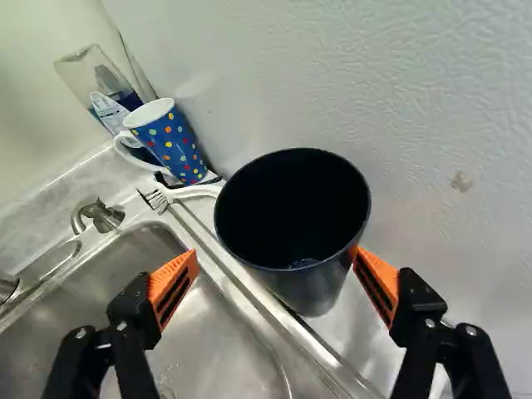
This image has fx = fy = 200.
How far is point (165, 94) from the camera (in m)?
0.35
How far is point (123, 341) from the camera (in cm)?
9.5
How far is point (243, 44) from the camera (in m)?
0.14
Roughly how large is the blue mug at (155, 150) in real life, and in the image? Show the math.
Physical size ≈ 12.6 cm
Edges: (133, 163), (191, 132)
Apparent size = √((191 - 133)² + (163 - 132)²) = 66 px
